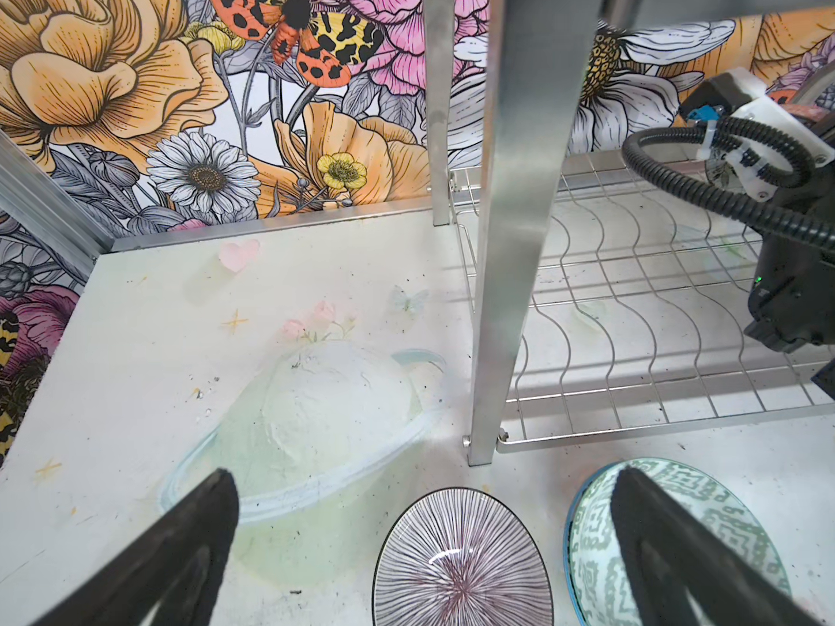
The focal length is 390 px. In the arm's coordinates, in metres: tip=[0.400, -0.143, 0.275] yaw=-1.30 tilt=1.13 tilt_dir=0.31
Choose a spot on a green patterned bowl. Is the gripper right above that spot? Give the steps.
Green patterned bowl: at (600, 592)
Going straight down, the gripper lands at: (447, 564)
Error right in the picture ≈ 0.103 m
Error up in the picture ≈ -0.016 m
Picture right, in the arm's axes = (cos(yaw), sin(yaw)) = (cos(-1.30), sin(-1.30)) = (0.267, -0.964)
Picture up, in the arm's axes = (-sin(yaw), cos(yaw)) = (0.964, 0.267)
Move = error right · picture right + error up · picture up = 0.103 · (0.267, -0.964) + (-0.016) · (0.964, 0.267) = (0.012, -0.104) m
New position = tip + move = (0.400, -0.143) + (0.012, -0.104) = (0.412, -0.247) m
Length of the move = √(0.012² + (-0.104)²) = 0.105 m
Lined up (within 0.02 m)? 0.105 ≥ 0.02, so no
